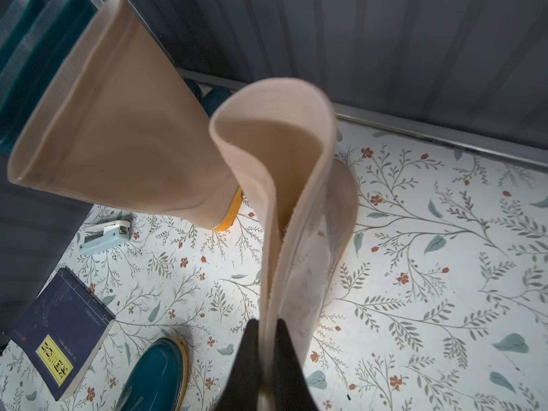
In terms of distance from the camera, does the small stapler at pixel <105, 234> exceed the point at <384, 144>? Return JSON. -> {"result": true}
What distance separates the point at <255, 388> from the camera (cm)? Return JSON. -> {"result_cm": 6.3}
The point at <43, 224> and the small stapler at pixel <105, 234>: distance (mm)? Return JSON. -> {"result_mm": 189}
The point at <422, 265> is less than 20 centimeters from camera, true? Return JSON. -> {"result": false}
